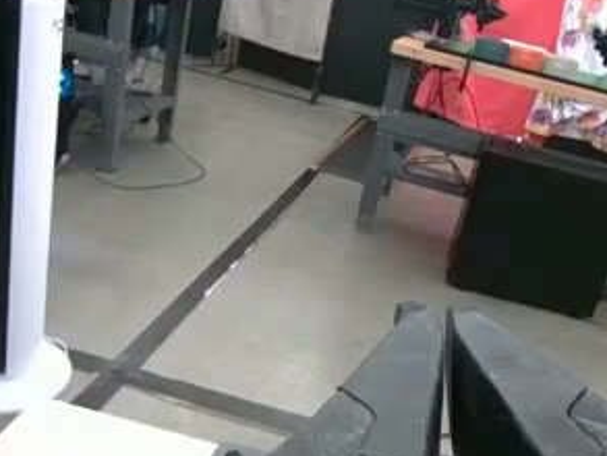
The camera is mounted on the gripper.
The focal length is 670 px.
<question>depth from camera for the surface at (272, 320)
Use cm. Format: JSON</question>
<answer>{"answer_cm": 213.9}</answer>
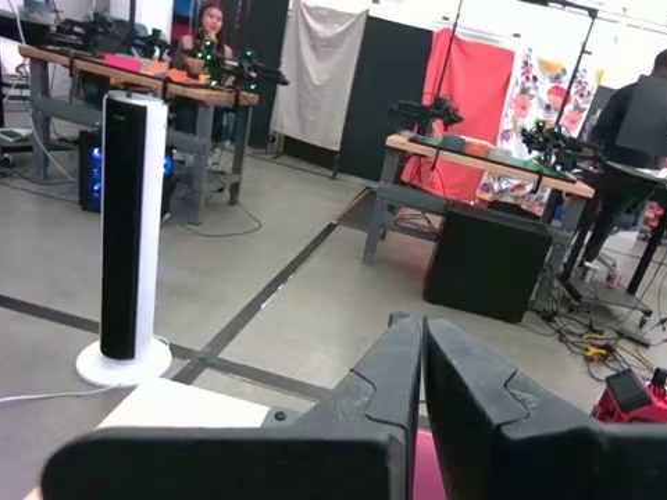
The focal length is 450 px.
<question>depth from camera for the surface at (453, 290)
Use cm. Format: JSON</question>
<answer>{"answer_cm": 252.4}</answer>
